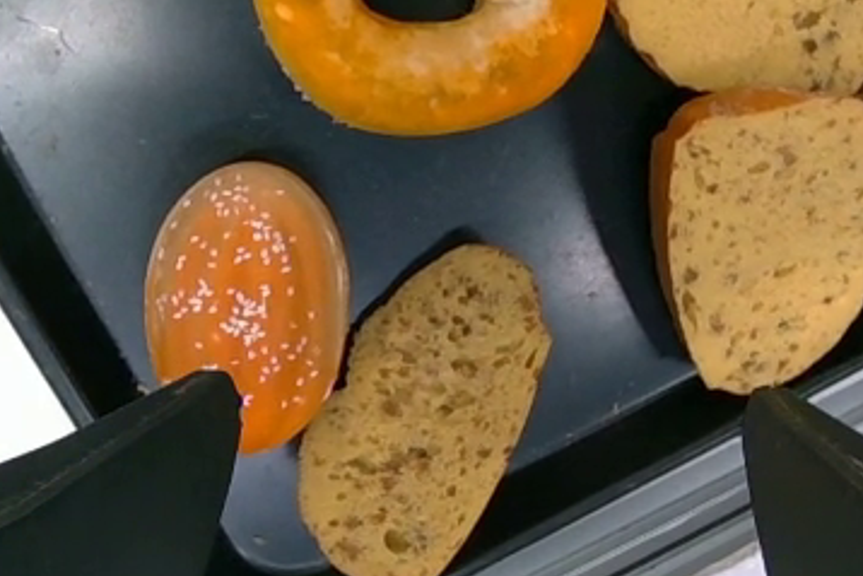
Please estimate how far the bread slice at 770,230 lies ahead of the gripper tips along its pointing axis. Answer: 12.5 centimetres
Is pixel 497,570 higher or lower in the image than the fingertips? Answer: lower
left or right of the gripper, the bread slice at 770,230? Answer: right
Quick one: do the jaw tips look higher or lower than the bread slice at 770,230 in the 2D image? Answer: lower
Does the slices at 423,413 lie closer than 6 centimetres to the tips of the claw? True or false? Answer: false
